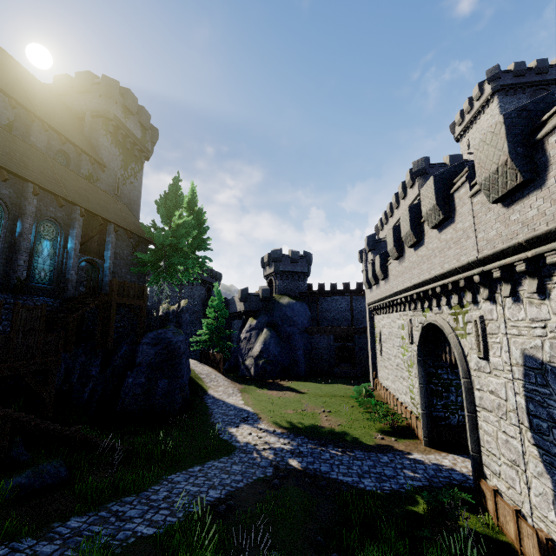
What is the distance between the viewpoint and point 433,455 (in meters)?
13.7

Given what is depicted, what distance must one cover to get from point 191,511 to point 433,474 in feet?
33.1

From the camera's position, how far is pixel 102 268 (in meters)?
19.6

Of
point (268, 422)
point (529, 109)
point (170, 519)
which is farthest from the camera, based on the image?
point (268, 422)

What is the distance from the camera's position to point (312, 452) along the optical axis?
14.1m

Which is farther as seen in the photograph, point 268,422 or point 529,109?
point 268,422

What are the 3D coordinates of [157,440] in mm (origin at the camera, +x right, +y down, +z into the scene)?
(-6458, 8743, 14922)

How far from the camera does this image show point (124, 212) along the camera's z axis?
23.7 m

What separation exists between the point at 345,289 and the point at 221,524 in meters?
39.5

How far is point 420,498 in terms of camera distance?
10.4 m

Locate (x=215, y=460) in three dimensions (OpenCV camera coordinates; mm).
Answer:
(-2912, 8531, 13031)

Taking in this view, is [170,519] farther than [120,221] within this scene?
No

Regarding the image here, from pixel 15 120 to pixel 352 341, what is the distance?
120 ft

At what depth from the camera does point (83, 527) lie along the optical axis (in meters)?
7.11

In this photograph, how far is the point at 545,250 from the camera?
642 centimetres

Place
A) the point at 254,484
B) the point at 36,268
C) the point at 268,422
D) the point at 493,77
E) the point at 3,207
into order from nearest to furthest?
1. the point at 254,484
2. the point at 3,207
3. the point at 36,268
4. the point at 268,422
5. the point at 493,77

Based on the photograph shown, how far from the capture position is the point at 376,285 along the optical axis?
944 inches

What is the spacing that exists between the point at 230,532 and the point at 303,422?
11562 mm

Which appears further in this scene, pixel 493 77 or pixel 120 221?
pixel 493 77

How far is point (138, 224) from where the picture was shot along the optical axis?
81.7 ft

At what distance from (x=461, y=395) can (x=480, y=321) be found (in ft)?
25.6

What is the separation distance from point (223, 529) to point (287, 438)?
879 centimetres

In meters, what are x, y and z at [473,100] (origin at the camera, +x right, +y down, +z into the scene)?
(28.44, -25.90, 40.53)
